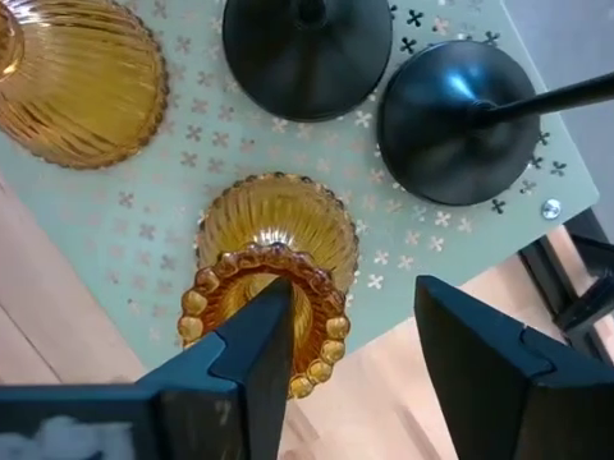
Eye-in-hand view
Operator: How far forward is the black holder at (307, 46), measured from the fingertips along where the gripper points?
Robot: About 0.070 metres
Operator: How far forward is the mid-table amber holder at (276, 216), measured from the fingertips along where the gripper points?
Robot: About 0.042 metres
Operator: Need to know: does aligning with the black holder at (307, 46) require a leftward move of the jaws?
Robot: Yes
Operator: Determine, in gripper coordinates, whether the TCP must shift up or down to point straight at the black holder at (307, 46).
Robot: Up
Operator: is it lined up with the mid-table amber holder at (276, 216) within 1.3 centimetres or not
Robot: No
